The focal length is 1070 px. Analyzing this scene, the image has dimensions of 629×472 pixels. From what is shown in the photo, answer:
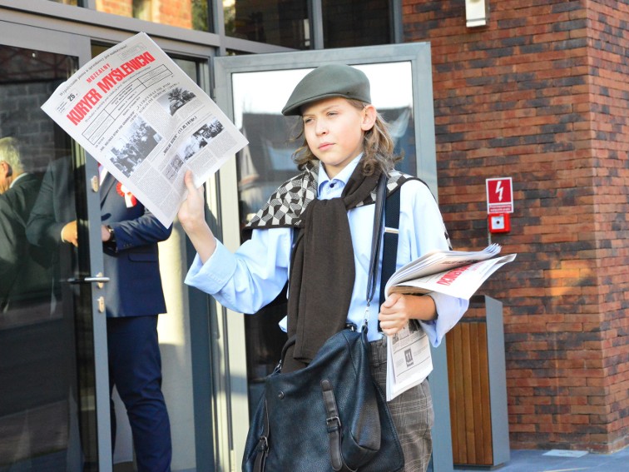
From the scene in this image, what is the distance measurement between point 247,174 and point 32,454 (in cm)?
198

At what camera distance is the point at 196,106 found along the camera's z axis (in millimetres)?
2813

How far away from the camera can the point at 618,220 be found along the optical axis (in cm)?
725

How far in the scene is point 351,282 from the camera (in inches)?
105

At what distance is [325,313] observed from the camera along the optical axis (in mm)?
2652

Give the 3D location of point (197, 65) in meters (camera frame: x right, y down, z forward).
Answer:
(-0.64, -0.94, 5.89)

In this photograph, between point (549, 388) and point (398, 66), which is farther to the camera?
point (549, 388)

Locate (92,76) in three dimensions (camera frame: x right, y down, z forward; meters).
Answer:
(-0.54, -0.39, 2.60)

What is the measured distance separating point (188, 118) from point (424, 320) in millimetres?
809

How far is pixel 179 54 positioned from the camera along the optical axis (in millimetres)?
5648

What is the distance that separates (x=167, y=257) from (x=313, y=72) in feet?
12.2

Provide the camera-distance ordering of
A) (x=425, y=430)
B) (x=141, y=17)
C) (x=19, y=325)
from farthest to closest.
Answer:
(x=141, y=17) > (x=19, y=325) > (x=425, y=430)

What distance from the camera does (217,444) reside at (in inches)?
233

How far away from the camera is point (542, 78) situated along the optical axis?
707 centimetres

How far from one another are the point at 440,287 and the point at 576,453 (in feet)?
16.1

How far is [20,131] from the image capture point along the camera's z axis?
4.59 meters

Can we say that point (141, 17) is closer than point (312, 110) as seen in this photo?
No

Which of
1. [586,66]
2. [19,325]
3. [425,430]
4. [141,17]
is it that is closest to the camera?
[425,430]

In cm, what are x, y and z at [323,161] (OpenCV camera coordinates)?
(2, -20, 282)

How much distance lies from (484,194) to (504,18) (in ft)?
3.86

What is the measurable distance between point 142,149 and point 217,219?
3.14m

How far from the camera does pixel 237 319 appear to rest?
578cm
